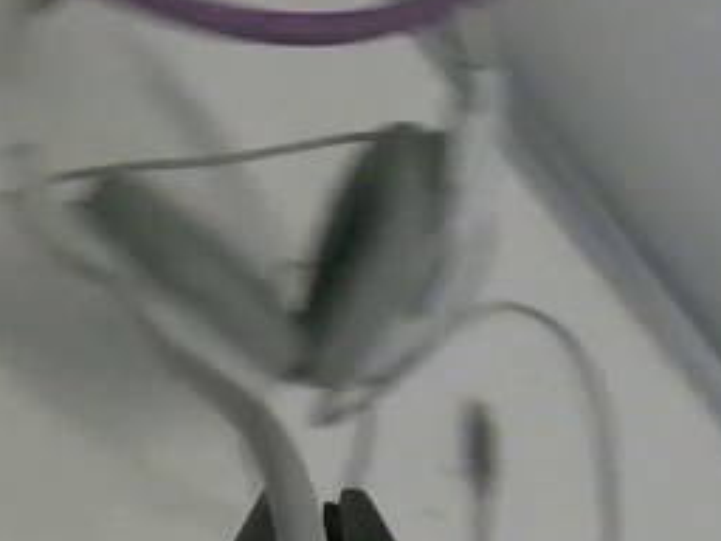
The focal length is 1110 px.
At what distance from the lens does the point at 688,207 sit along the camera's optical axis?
738mm

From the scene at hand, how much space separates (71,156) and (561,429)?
0.33 m

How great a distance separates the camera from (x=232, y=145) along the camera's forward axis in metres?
0.65

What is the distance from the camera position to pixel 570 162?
774 mm

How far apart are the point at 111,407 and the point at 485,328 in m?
0.24

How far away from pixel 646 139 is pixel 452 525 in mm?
293

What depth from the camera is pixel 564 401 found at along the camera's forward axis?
2.221 ft

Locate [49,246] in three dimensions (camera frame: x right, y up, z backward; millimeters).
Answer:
(-163, 12, -575)

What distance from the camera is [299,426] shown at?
0.59 metres

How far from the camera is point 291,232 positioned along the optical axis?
25.30 inches

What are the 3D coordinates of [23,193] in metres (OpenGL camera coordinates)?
(-0.177, 0.040, -0.579)

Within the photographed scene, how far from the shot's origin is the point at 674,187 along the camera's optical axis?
0.74 metres

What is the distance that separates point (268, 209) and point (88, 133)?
110mm

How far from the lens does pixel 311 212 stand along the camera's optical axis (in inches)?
25.77

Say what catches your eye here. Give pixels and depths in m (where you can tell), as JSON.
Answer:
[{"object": "thin pale cable", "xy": [299, 466]}, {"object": "plug", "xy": [483, 446], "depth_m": 0.639}]
